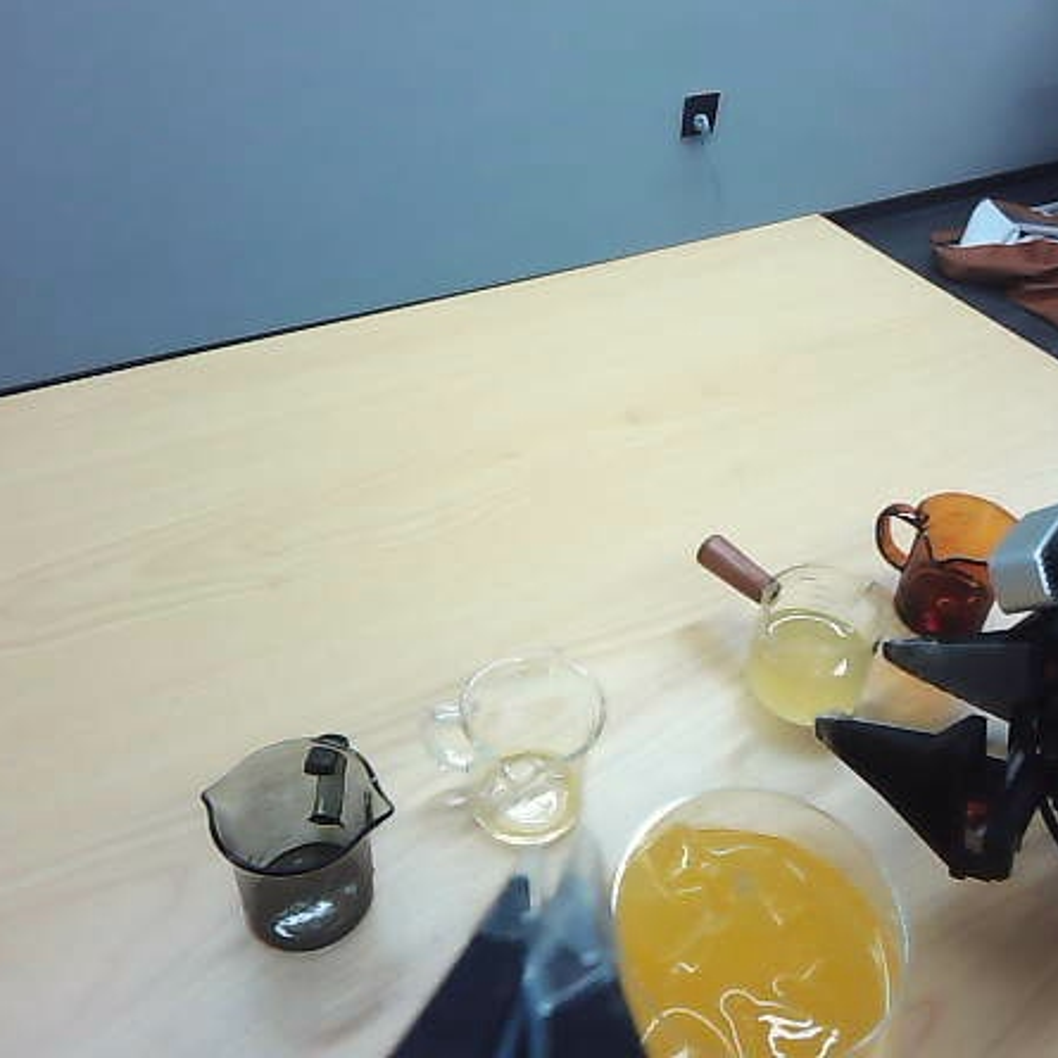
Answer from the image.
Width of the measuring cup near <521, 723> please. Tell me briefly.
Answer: 7.9 centimeters, roughly.
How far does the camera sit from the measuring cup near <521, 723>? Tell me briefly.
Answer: Around 51.5 centimeters.
